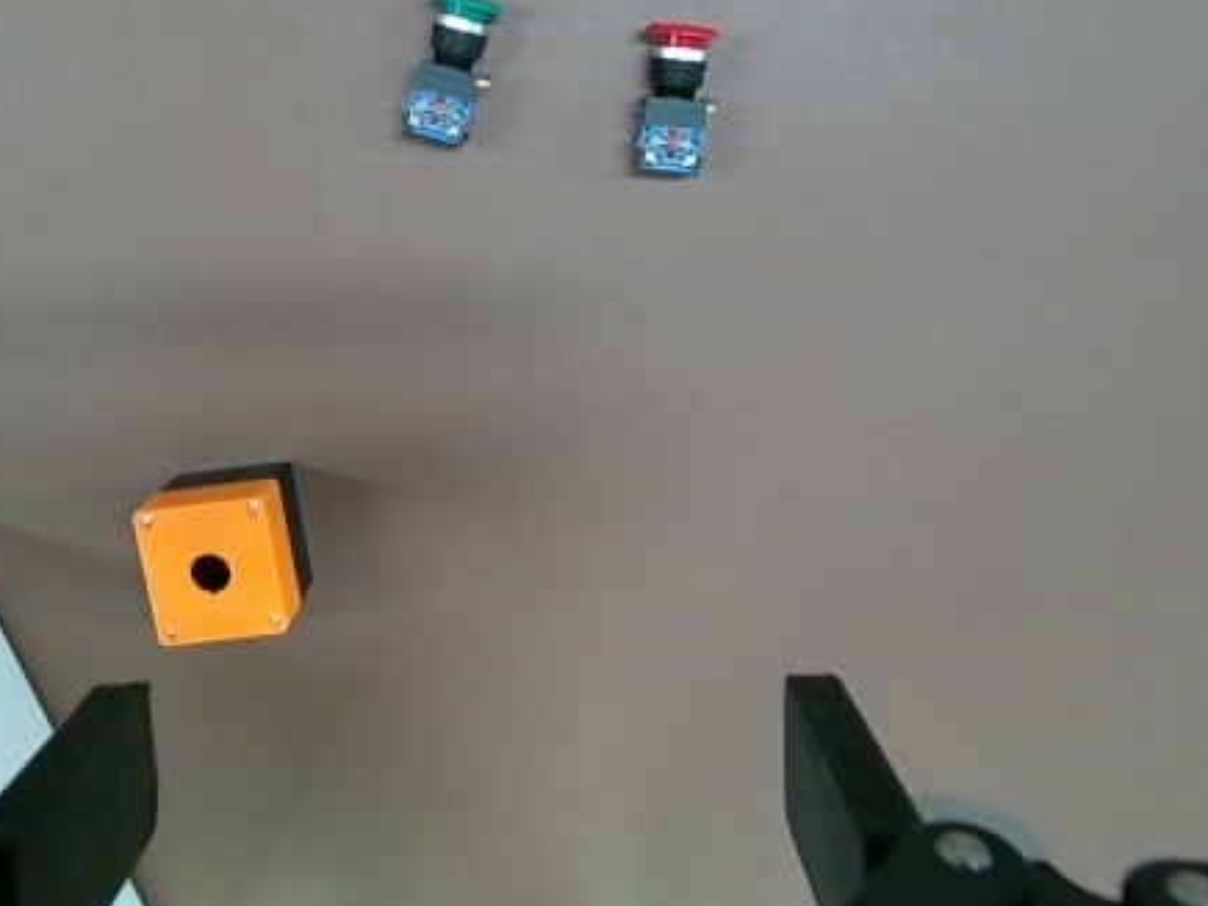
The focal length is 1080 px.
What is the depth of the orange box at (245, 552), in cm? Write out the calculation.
Physical span ≈ 8.7 cm
Edge pixels: (141, 565), (304, 545)
Apparent span = √((304 − 141)² + (565 − 545)²) = 164 px
Depth = focal length × physical span ÷ apparent span = 1080 × 8.7 ÷ 164 = 57.3 cm
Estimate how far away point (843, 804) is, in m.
0.12
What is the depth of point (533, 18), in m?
0.58
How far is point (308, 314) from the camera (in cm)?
61.4
